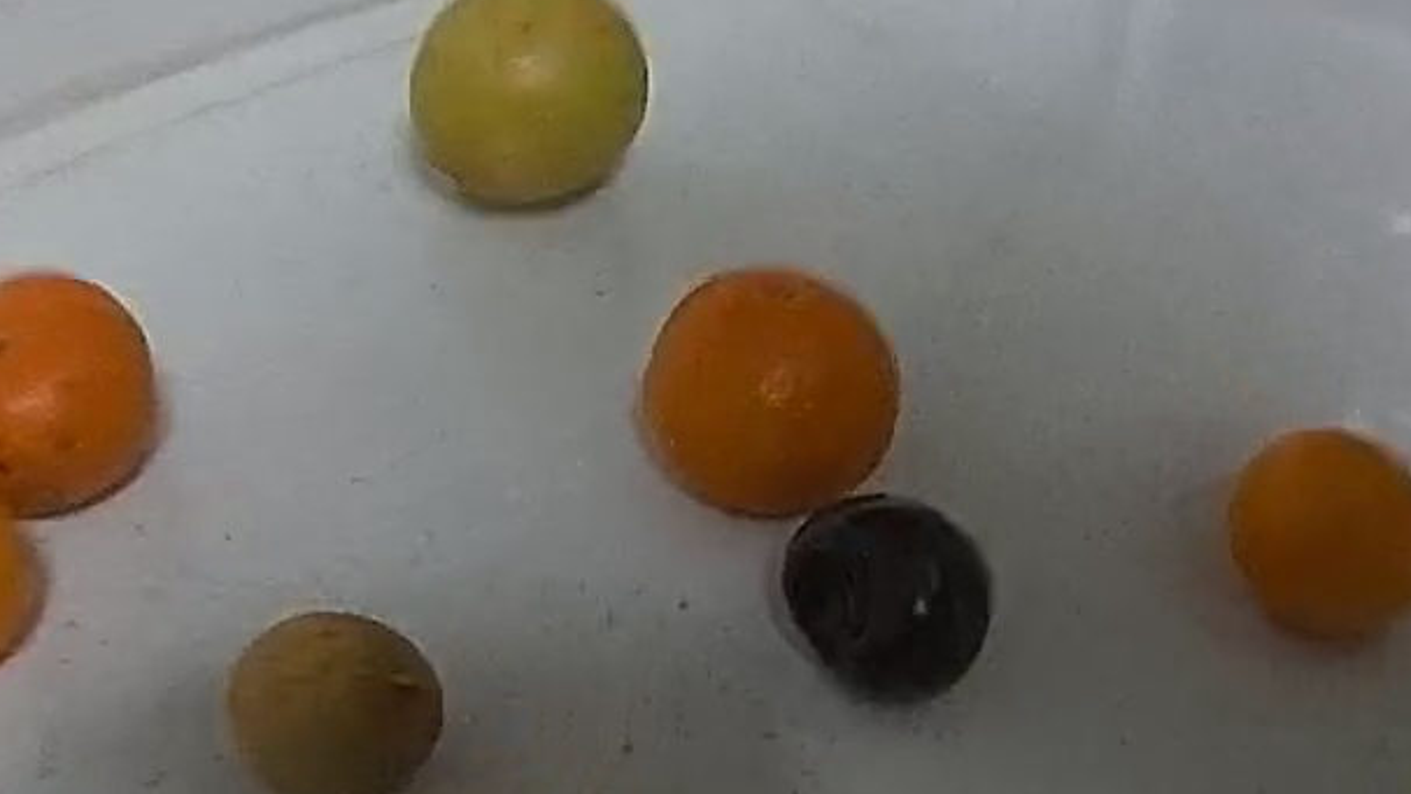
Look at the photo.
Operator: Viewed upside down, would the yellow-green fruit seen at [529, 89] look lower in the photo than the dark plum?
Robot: Yes.
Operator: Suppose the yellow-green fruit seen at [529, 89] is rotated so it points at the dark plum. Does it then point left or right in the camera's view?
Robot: Right.
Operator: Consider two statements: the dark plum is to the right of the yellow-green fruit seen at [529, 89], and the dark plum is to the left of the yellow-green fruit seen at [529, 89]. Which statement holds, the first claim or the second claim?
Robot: The first claim.
